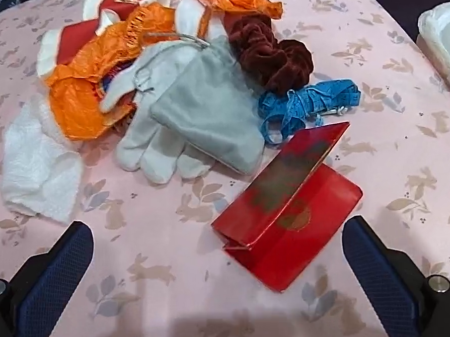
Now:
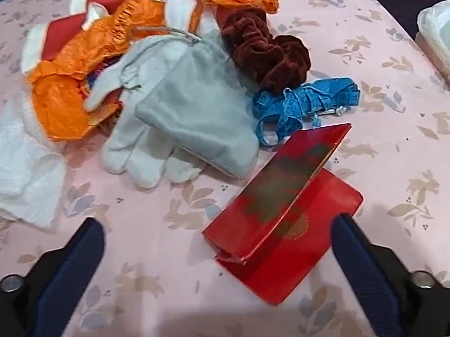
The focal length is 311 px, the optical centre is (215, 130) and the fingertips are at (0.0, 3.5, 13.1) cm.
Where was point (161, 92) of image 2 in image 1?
[173, 95]
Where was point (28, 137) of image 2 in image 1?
[46, 136]
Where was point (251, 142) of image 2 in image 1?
[257, 140]
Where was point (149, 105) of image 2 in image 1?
[162, 107]
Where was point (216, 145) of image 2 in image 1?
[224, 143]
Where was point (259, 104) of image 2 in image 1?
[264, 105]
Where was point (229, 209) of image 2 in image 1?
[237, 202]
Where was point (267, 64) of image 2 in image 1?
[272, 67]
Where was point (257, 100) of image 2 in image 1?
[263, 101]
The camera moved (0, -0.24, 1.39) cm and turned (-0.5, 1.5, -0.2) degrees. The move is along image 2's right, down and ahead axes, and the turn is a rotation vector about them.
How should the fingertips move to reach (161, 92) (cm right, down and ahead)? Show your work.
In image 1: (173, 95)
Lens distortion: small
Corrected for the turn = (173, 95) rotated by (0.5, -1.5, 0.2) degrees = (165, 92)
Shift in x = 165 − 161 = 4 px, too small to triangulate
Depth ≈ 18.6 cm
Right of the camera = (x − centre x) × depth / focal length = (161 − 215) × 18.6 / 311 = -3.2 cm
Down from the camera = (y − centre y) × depth / focal length = (92 − 130) × 18.6 / 311 = -2.3 cm
Offset = (right, down, depth) − fingertips = (-3.2, -2.3, 18.6) − (0.0, 3.5, 13.1) = (-3.2, -5.8, 5.5) cm
Would closing now pinch that exact spot? no
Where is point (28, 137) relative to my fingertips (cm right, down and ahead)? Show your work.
In image 1: (46, 136)
Lens distortion: too large to triangulate
Depth ≈ 19.8 cm
Right of the camera ≈ -13.7 cm
Down from the camera ≈ 0.5 cm
Offset = (right, down, depth) − fingertips = (-13.7, 0.5, 19.8) − (0.0, 3.5, 13.1) = (-13.7, -3.0, 6.7) cm
Would closing now pinch that exact spot? no
